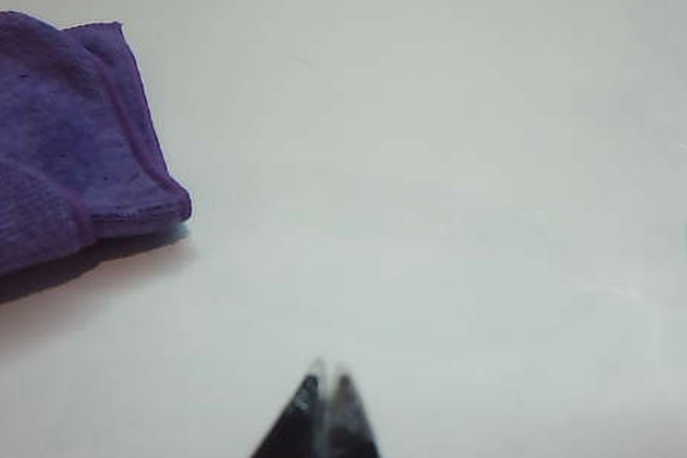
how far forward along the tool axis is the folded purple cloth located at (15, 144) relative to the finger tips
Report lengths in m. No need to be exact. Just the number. 0.17
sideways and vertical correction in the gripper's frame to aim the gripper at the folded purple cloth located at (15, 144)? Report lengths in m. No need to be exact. left: 0.14, down: 0.06
